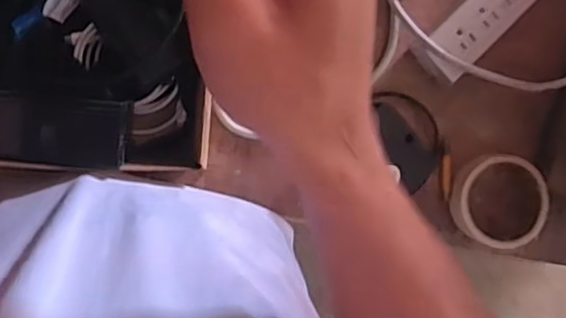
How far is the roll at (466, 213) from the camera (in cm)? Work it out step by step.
Edge pixels: (448, 203), (550, 203)
Actual span ≈ 9.7 cm
Span in pixels = 550 - 448 = 102 px
Focal length ≈ 620 px
Depth = focal length * actual span / span in pixels = 620 * 9.7 / 102 = 59.0 cm
